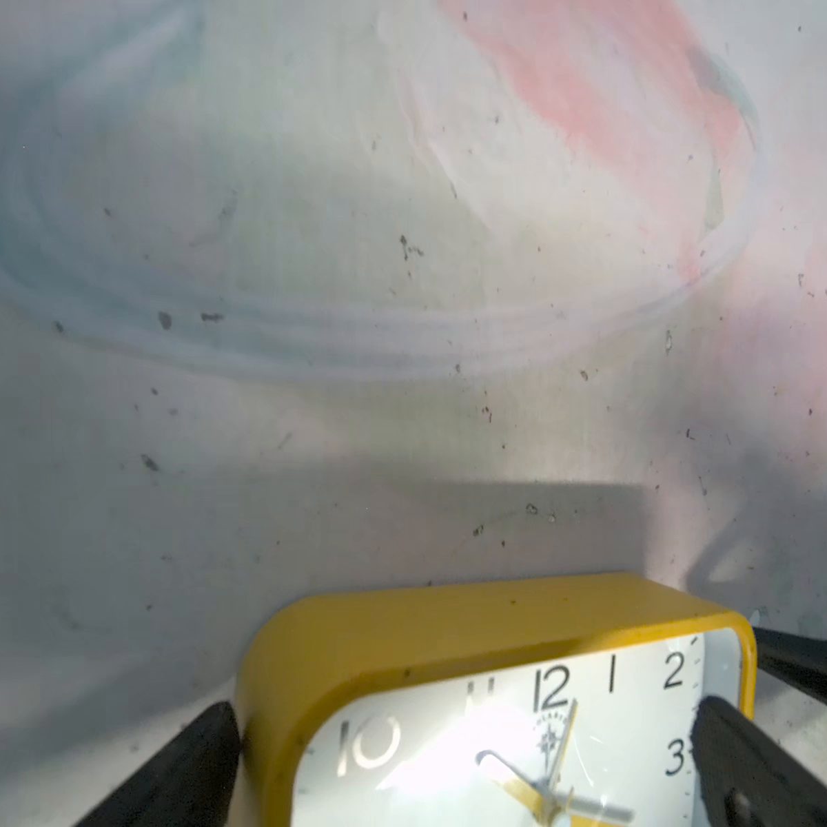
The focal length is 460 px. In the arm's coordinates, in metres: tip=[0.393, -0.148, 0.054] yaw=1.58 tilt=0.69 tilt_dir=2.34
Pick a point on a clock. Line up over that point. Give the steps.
Clock: pixel (423, 679)
Going straight down, the gripper lands at: (467, 699)
Gap right in the image ~ -0.011 m
Gap up in the image ~ 0.007 m
Image right, in the arm's axes = (cos(yaw), sin(yaw)) = (cos(1.58), sin(1.58)) = (-0.009, 1.000)
Image up, in the arm's axes = (-sin(yaw), cos(yaw)) = (-1.000, -0.009)
Move = gap right * image right + gap up * image up = -0.011 * (-0.009, 1.000) + 0.007 * (-1.000, -0.009) = (-0.007, -0.011) m
New position = tip + move = (0.393, -0.148) + (-0.007, -0.011) = (0.386, -0.159) m
Distance to move = sqrt((-0.007)**2 + (-0.011)**2) = 0.013 m
Lined up already (within 0.02 m)? 0.013 < 0.02, so yes
